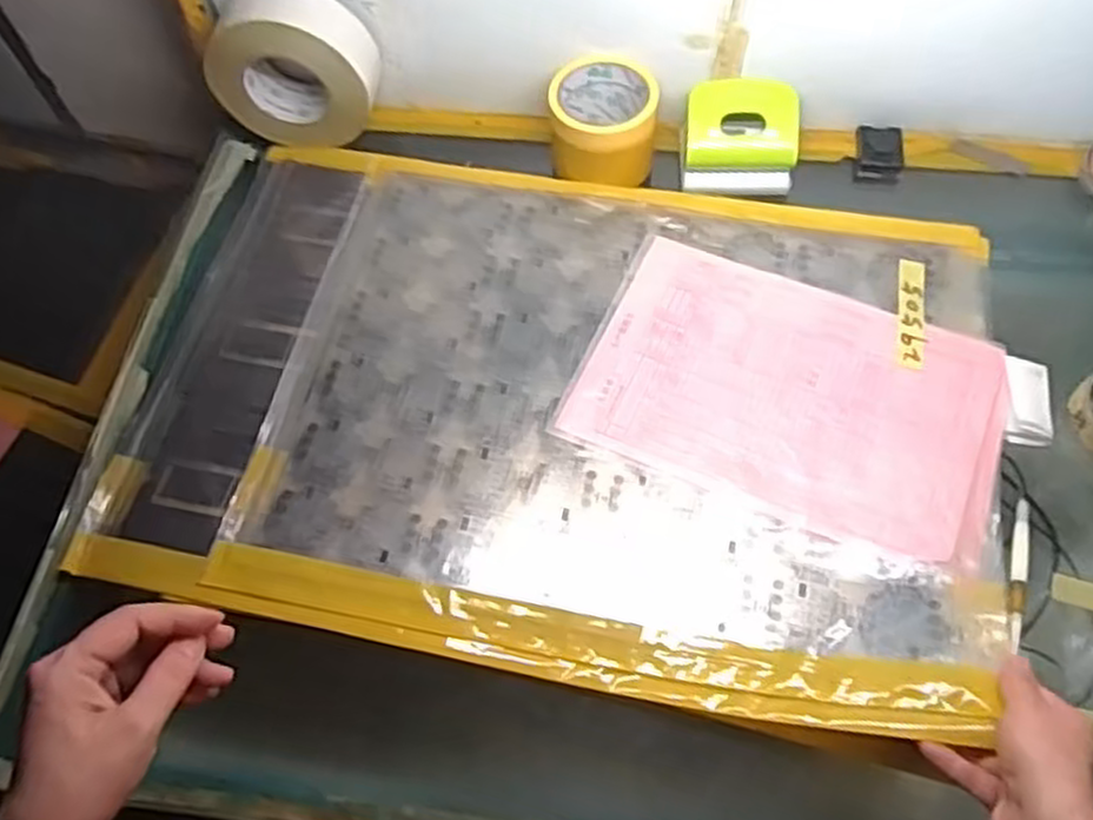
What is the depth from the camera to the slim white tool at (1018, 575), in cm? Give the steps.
Edges: (1022, 496), (1014, 653)
Physical span parallel to the image plane ≈ 10.8 cm
Span in the image = √((1022 − 1014)² + (653 − 496)²) = 157 px
Focal length ≈ 850 px
Distance from the camera = focal length × physical span / span in the image = 850 × 10.8 / 157 = 58.5 cm
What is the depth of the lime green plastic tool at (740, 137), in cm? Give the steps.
Edges: (681, 137), (800, 137)
Physical span parallel to the image plane ≈ 10.7 cm
Span in the image = 800 − 681 = 119 px
Distance from the camera = focal length × physical span / span in the image = 850 × 10.7 / 119 = 76.4 cm
